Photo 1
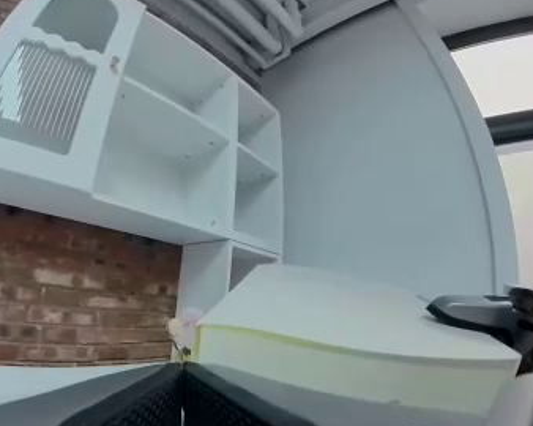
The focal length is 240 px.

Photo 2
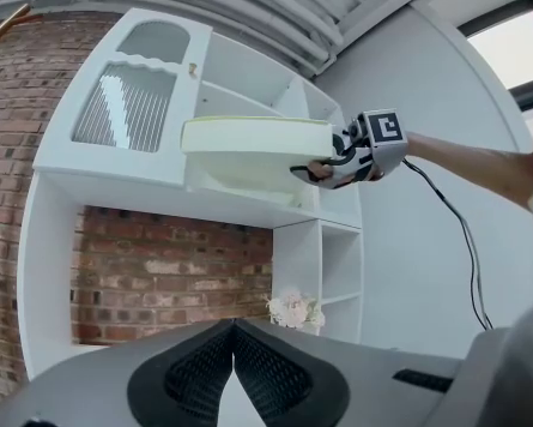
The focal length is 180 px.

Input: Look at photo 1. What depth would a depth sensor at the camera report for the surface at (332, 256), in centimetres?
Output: 115.5
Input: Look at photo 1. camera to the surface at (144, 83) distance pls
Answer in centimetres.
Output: 82.0
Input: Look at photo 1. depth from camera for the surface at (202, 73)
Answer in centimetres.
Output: 85.0
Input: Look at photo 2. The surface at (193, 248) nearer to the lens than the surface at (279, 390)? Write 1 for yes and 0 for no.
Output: 0
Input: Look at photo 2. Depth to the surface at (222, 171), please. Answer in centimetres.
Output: 37.0
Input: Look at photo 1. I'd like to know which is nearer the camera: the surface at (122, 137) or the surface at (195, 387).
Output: surface at (195, 387)
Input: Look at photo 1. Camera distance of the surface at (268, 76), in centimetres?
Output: 172.0
